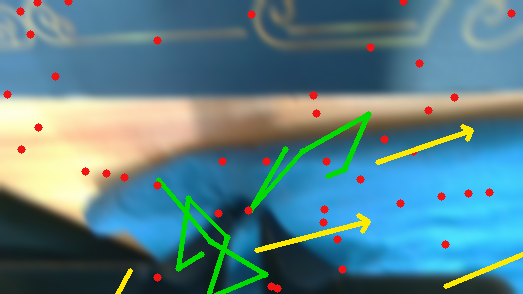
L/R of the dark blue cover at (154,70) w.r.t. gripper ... Left
